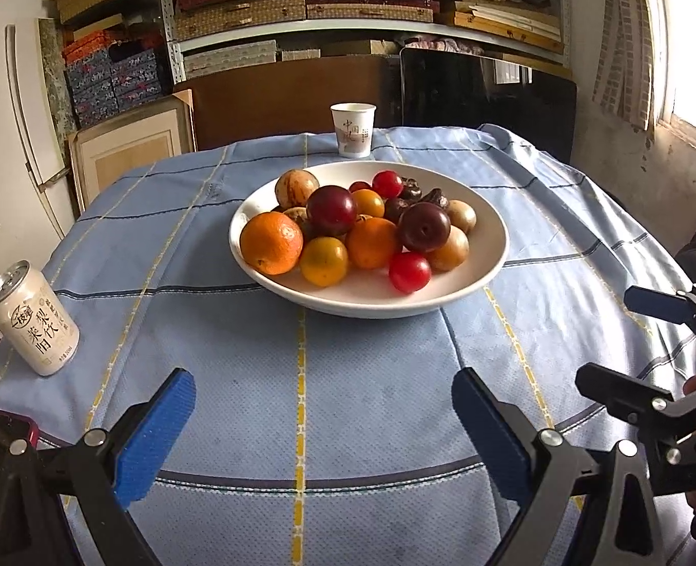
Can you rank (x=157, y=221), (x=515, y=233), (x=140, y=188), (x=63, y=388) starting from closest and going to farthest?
(x=63, y=388), (x=515, y=233), (x=157, y=221), (x=140, y=188)

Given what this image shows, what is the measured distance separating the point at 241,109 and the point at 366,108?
34.58 inches

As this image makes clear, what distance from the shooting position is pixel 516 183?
0.43m

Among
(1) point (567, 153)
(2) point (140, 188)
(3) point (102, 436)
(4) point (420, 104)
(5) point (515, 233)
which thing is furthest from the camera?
(1) point (567, 153)

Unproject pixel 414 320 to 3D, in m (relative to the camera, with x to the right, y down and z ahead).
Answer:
(0.050, 0.028, 0.232)

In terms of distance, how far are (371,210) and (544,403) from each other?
219 mm

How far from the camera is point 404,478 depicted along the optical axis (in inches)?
5.75

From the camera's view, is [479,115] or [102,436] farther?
[479,115]

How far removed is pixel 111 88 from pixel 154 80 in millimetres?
238

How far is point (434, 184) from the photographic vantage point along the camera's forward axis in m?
0.35

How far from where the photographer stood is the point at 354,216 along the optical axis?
0.785ft

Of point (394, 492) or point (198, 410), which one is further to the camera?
point (198, 410)

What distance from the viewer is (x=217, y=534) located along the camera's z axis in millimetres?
116

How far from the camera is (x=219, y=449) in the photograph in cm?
15.6

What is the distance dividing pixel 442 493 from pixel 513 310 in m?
0.16

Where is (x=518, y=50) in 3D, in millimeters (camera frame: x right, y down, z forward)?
(859, -1120, 1059)

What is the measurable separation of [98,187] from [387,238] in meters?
1.45

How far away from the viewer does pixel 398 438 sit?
0.17 m

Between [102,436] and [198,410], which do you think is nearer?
[102,436]

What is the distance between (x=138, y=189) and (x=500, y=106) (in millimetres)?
1385

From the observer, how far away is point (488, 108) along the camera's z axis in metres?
1.12

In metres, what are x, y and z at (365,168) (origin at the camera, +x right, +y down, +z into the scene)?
(0.023, -0.143, 0.377)

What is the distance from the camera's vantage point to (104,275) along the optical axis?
0.904ft
